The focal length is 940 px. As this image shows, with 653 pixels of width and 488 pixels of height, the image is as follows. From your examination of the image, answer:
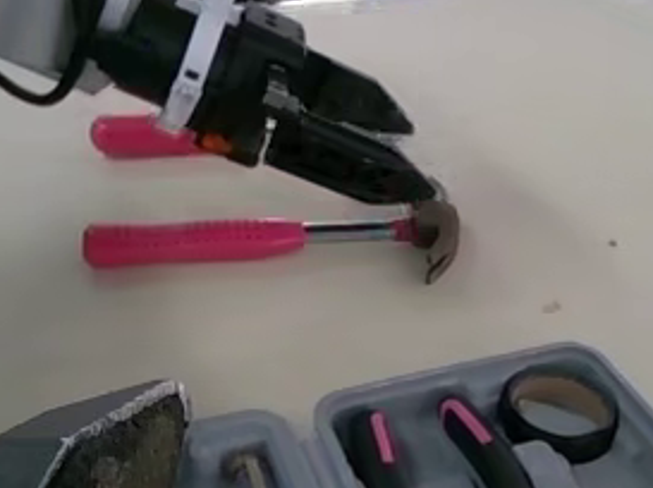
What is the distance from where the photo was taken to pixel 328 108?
42.7 cm

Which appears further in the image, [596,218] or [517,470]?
[596,218]

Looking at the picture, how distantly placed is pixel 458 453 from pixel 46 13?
0.23m

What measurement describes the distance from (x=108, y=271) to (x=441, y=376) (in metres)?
0.18

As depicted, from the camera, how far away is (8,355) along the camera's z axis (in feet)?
1.28

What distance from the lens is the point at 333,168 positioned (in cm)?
42.3

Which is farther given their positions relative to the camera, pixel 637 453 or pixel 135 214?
pixel 135 214

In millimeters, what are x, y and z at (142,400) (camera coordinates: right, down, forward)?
(-17, 15, 89)

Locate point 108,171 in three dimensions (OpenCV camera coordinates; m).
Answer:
(-0.115, -0.038, 0.520)

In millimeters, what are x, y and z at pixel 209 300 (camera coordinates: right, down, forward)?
(-50, 25, 415)

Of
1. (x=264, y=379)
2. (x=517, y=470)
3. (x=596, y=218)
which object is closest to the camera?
(x=517, y=470)

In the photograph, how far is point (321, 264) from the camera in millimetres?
436

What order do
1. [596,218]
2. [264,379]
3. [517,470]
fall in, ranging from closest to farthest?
[517,470]
[264,379]
[596,218]

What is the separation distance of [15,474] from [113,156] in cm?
47.6

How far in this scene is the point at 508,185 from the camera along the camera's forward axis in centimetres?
50.1

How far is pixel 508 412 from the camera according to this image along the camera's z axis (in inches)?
12.81

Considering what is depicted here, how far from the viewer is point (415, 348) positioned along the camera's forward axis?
384 millimetres

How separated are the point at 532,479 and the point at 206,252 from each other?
0.653 feet

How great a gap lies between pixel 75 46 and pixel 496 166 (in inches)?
9.15

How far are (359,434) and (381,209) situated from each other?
0.18m

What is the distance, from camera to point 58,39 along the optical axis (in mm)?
397

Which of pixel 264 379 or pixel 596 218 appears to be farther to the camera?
pixel 596 218

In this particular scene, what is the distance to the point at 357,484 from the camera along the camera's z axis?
302 millimetres
